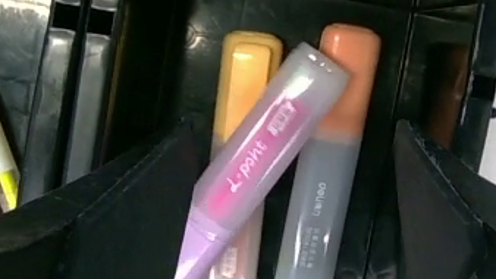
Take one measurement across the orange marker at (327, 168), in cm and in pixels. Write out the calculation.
True size ≈ 2.3 cm
Opposite edges: (298, 163), (354, 174)
Size in pixels = sqrt((354 - 298)^2 + (174 - 163)^2) = 57 px
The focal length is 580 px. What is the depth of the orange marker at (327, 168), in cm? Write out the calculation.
Depth = focal length * true size / size in pixels = 580 * 2.3 / 57 = 23.4 cm
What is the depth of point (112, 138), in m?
0.17
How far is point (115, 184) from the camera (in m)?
0.10
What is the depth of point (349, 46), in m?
0.22
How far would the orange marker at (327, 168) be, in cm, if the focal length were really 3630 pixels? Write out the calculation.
Depth = focal length * true size / size in pixels = 3630 * 2.3 / 57 = 146.5 cm
